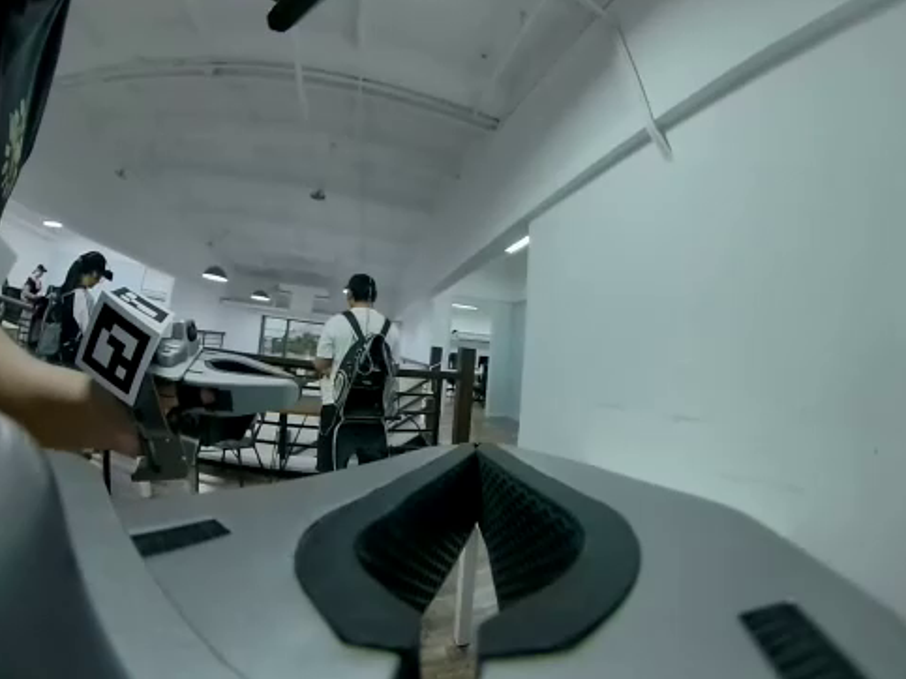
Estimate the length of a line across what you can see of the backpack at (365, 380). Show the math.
Real size ≈ 48.2 cm
Edges: (365, 334), (365, 419)
Size in pixels = 419 - 334 = 85 px
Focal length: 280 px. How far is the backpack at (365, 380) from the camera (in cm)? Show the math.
Distance from the camera = focal length * real size / size in pixels = 280 * 48.2 / 85 = 158.8 cm
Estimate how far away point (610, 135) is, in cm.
116.2
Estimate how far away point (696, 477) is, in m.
0.662
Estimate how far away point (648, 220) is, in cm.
101.4
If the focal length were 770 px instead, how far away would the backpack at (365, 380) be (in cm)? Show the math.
Distance from the camera = focal length * real size / size in pixels = 770 * 48.2 / 85 = 436.6 cm
